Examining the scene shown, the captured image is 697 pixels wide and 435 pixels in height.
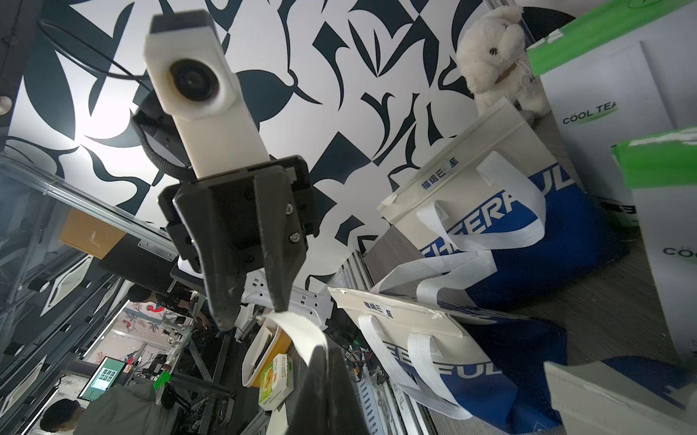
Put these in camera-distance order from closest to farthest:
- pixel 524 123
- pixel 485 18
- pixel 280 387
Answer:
pixel 524 123 < pixel 485 18 < pixel 280 387

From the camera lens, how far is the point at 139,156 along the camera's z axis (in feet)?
2.073

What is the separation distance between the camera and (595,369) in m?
0.145

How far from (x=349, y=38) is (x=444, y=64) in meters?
0.271

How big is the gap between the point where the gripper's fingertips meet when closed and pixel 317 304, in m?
0.444

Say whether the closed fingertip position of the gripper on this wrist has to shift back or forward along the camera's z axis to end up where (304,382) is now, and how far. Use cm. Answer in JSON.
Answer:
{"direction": "back", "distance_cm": 2.2}

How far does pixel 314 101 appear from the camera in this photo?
65.1 cm

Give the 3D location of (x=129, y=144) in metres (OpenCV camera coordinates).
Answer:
(-0.520, -0.177, 0.617)

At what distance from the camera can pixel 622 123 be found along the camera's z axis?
25.4cm

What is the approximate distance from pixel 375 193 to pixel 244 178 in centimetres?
66.8

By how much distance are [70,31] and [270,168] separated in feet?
2.347

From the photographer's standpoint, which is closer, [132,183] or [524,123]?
[524,123]

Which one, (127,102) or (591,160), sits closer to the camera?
(591,160)

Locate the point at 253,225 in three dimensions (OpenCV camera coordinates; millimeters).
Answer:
(-57, 4, 171)

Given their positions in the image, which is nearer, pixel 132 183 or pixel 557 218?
pixel 557 218

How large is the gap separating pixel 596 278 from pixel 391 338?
289mm

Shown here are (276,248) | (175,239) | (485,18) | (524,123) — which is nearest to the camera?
(276,248)

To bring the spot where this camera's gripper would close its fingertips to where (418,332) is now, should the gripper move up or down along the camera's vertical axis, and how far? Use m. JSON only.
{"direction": "down", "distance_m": 0.059}

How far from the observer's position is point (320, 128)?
2.237ft

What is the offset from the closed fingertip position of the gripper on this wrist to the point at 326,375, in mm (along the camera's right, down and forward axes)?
(-3, -5, -19)

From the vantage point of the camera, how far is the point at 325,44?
1.974 feet

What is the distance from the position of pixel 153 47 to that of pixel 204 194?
69 mm

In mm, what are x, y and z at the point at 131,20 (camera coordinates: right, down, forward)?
(-439, -401, 524)

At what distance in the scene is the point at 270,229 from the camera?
132mm

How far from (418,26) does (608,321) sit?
667 millimetres

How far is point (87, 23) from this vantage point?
514mm

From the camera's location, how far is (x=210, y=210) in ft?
0.472
